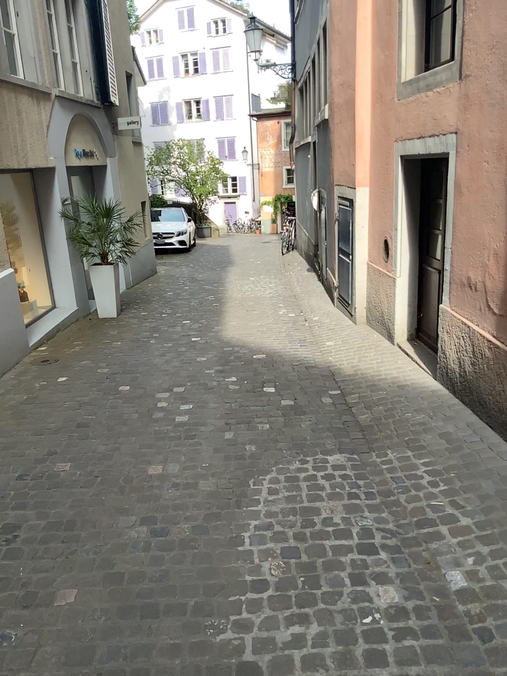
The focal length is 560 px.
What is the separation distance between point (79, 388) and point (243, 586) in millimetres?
2734

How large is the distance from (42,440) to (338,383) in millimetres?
2233

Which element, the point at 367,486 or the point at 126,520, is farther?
the point at 367,486

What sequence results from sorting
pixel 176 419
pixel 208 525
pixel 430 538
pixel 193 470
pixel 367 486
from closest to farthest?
pixel 430 538, pixel 208 525, pixel 367 486, pixel 193 470, pixel 176 419

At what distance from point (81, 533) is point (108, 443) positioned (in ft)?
3.15

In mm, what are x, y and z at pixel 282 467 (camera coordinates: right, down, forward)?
(172, 778, 3189)

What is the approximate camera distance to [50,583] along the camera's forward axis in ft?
7.54

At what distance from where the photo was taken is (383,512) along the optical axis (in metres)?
2.70

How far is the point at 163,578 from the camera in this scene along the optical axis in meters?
2.31

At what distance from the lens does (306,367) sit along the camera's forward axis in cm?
491

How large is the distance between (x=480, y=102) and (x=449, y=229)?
2.77ft

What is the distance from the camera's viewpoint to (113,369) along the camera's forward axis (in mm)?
4996

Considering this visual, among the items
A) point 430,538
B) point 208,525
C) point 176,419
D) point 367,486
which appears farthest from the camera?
point 176,419

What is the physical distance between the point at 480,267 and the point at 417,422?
41.2 inches

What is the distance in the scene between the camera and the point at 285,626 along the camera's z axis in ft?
6.72

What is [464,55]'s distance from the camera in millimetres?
3359

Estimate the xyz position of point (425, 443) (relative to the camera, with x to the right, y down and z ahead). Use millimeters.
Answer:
(1018, 666, 3305)

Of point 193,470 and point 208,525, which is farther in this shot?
point 193,470

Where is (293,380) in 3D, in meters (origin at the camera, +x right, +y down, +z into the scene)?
(0.33, 0.41, 4.60)

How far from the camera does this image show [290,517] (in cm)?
270

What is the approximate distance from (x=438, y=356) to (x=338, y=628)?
2538 mm

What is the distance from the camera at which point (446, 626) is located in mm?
2012
